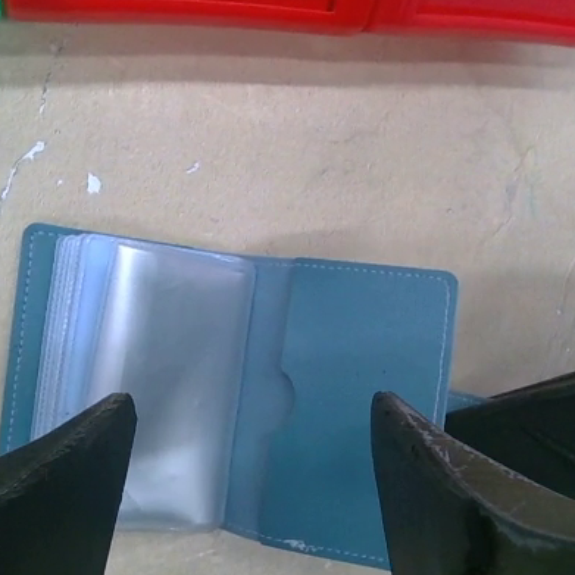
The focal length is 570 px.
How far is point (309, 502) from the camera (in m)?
0.197
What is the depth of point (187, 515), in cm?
20.5
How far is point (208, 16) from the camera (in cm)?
18.7
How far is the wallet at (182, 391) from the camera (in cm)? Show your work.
Actual size: about 14.9 cm
Opposite edges: (8, 371), (443, 423)
Size in the image = sqrt((443 - 8)^2 + (423 - 371)^2) = 438 px
Depth = focal length * actual size / size in the image = 570 * 14.9 / 438 = 19.4 cm
